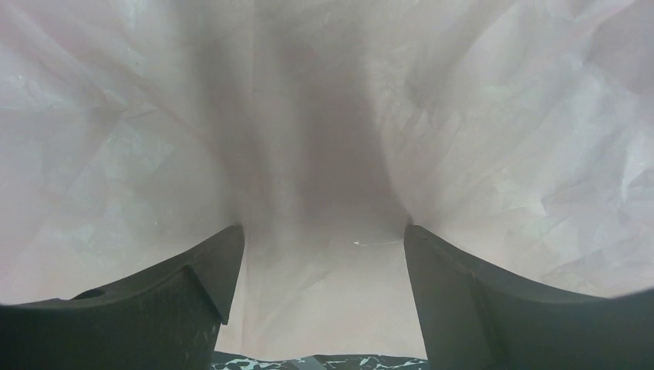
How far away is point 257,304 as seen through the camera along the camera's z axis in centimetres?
17.5

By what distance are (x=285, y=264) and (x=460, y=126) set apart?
9.9cm

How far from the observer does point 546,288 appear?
0.247ft

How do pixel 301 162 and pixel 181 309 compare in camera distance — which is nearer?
pixel 181 309

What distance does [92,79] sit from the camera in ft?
0.366

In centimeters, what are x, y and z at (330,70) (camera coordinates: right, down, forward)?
(0.1, -3.9, 11.1)

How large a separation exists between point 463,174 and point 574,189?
0.053 metres

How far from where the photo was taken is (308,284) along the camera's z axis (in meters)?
0.170

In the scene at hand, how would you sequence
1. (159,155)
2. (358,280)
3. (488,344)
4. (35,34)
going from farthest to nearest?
(358,280), (159,155), (35,34), (488,344)

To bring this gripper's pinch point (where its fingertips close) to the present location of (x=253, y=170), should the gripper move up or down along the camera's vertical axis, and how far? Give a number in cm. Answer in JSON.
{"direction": "up", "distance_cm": 2.6}

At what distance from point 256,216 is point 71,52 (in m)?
0.087

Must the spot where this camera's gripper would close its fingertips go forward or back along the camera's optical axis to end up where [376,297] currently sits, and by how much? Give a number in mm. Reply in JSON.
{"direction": "forward", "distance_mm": 26}

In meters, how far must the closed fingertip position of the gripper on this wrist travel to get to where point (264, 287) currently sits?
0.048

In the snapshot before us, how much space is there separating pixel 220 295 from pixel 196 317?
0.021 m

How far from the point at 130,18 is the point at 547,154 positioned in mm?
156

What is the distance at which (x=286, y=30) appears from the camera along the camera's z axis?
0.103m

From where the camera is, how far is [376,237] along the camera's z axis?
15.6cm

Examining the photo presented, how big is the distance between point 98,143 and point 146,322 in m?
0.089

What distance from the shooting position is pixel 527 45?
4.25 inches

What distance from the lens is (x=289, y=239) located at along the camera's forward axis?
6.10 inches

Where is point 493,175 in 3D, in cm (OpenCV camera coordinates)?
(6.8, -0.5, 13.7)

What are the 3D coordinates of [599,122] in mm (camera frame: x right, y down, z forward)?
(104, -25, 126)

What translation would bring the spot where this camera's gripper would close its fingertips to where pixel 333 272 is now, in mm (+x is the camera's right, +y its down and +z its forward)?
(5, 23, 17)

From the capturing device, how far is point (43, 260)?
0.156 meters

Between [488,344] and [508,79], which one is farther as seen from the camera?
[508,79]

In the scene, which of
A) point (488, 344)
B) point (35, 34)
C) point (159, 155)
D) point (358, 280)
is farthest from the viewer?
point (358, 280)

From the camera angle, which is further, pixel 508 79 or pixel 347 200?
pixel 347 200
